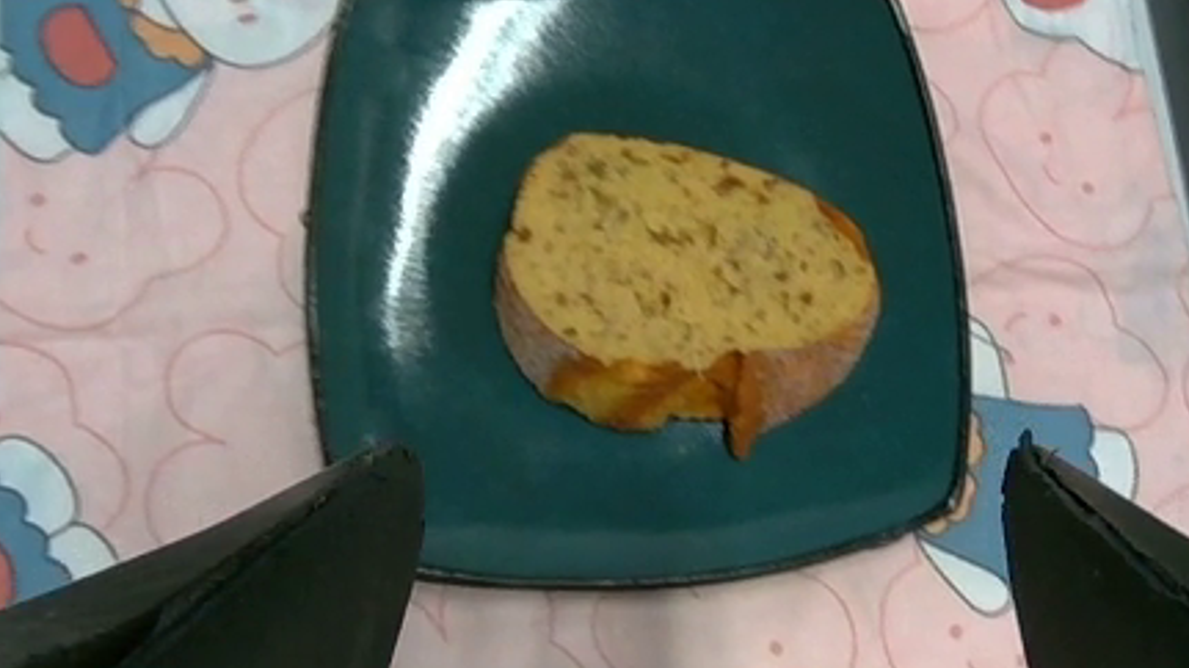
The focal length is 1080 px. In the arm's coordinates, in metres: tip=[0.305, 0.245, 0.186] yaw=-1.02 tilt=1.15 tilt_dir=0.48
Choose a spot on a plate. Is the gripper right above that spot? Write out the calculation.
Plate: pixel (426, 197)
Going straight down, the gripper lands at: (641, 551)
Error right in the image ≈ -0.065 m
Error up in the image ≈ 0.096 m
Image right, in the arm's axes = (cos(yaw), sin(yaw)) = (cos(-1.02), sin(-1.02)) = (0.523, -0.852)
Image up, in the arm's axes = (-sin(yaw), cos(yaw)) = (0.852, 0.523)
Move = error right × image right + error up × image up = -0.065 × (0.523, -0.852) + 0.096 × (0.852, 0.523) = (0.048, 0.106) m
Target = tip + move = (0.305, 0.245) + (0.048, 0.106) = (0.353, 0.351) m
Distance to move = √(0.048² + 0.106²) = 0.116 m
Lined up (within 0.02 m)? 0.116 ≥ 0.02, so no
